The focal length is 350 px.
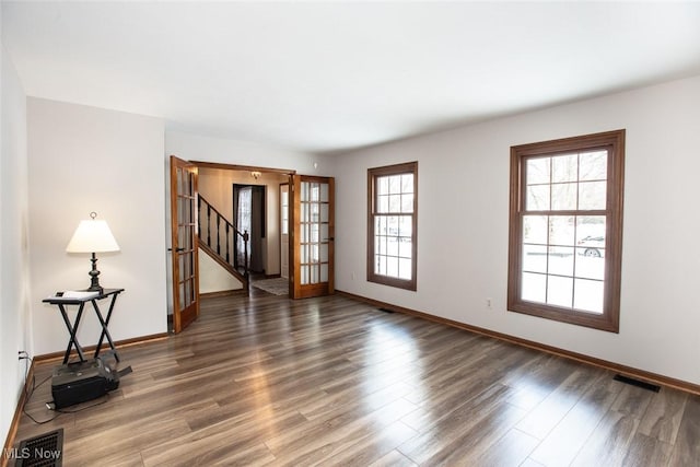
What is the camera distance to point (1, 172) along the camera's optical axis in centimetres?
218

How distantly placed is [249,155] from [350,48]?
3572mm

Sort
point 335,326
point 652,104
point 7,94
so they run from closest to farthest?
point 7,94, point 652,104, point 335,326

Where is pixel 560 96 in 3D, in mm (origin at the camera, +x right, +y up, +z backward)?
(2022, 1313, -3357)

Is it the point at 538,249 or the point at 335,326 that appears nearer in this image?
the point at 538,249

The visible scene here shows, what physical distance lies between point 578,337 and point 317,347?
2704 millimetres

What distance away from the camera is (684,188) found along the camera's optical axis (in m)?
2.93

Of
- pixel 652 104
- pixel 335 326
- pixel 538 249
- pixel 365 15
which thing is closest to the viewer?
pixel 365 15

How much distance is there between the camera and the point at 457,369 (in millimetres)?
3324

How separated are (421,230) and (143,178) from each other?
3630 mm

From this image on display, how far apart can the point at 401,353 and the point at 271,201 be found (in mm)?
5835

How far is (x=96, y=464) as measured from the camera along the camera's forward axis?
2.02m

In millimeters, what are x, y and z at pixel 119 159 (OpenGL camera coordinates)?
(-2524, 815, -3832)

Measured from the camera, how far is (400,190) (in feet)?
18.2

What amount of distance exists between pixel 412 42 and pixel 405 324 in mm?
3516

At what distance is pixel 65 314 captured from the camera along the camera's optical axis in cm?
312

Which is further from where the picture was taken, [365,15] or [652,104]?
[652,104]

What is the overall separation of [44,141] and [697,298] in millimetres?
6065

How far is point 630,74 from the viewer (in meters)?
2.84

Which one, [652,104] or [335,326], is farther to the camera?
[335,326]

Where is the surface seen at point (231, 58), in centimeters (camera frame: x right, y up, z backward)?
(-88, 130, -259)

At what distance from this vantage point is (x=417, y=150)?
513 centimetres

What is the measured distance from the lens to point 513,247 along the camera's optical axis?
4.05 m
